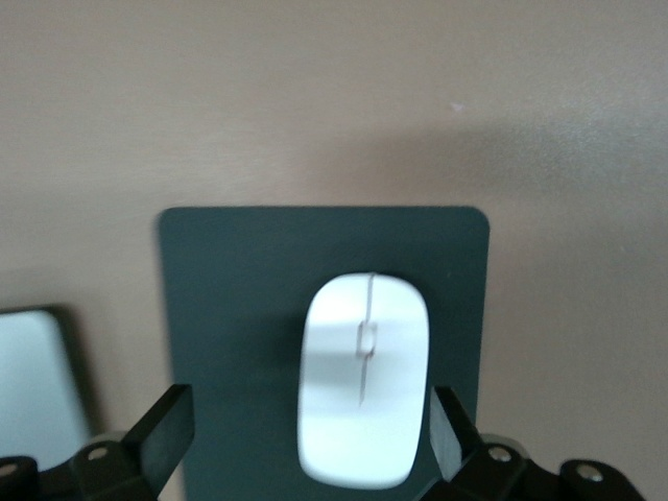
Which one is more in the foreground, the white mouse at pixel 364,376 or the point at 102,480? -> The point at 102,480
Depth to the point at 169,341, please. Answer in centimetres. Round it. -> ~21 cm
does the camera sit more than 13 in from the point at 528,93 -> Nope
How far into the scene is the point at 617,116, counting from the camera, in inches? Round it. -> ~7 in
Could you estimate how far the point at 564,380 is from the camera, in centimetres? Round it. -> ~20 cm
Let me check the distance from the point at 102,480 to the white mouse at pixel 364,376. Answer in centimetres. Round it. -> ~12 cm
